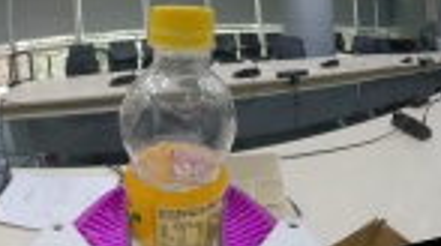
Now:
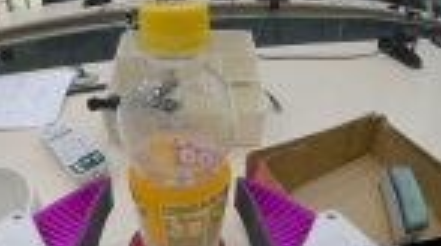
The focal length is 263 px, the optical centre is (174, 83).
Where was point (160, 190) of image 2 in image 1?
moved
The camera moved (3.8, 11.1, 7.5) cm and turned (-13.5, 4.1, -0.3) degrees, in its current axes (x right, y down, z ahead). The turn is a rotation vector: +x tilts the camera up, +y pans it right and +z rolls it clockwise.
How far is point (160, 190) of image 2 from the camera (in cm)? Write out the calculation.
In image 1: it moved, so can't triangulate
Estimated depth ~ 12.4 cm
